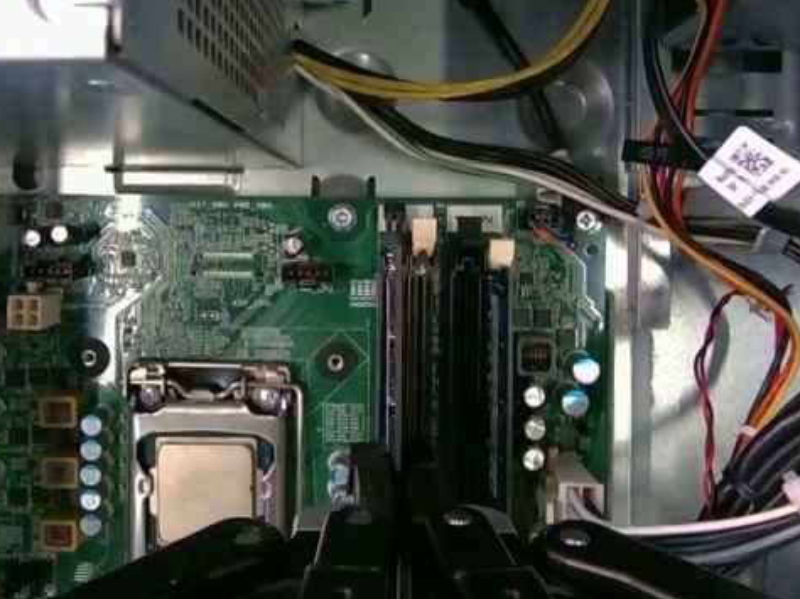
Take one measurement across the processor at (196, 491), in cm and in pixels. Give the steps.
True span ≈ 2.9 cm
Opposite edges: (154, 491), (254, 491)
Span in pixels = 254 - 154 = 100 px
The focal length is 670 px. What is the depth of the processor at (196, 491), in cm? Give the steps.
Depth = focal length × true span / span in pixels = 670 × 2.9 / 100 = 19.4 cm
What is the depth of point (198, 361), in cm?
19.8
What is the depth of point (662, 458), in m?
0.21
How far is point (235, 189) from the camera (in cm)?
20.6
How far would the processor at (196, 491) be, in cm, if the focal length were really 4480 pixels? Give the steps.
Depth = focal length × true span / span in pixels = 4480 × 2.9 / 100 = 129.9 cm
